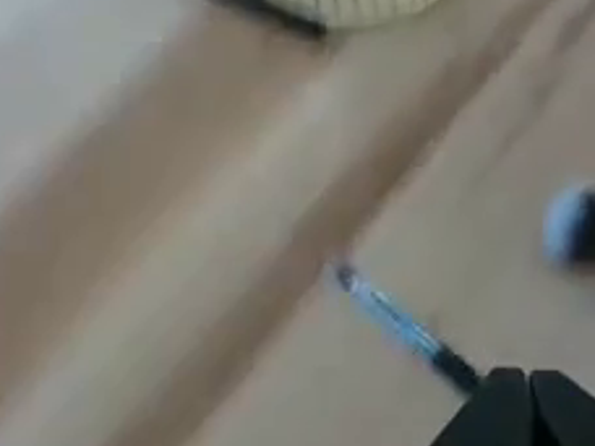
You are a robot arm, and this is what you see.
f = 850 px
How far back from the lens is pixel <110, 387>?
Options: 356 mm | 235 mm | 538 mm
235 mm
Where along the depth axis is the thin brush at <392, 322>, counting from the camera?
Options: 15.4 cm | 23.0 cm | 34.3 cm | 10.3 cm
23.0 cm
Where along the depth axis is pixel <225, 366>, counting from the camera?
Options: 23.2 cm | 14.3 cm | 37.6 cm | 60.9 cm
23.2 cm
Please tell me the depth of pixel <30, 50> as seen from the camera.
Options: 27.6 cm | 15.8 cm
27.6 cm
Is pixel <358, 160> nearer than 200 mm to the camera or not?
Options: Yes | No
No
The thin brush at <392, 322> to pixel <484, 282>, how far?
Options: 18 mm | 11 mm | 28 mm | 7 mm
28 mm
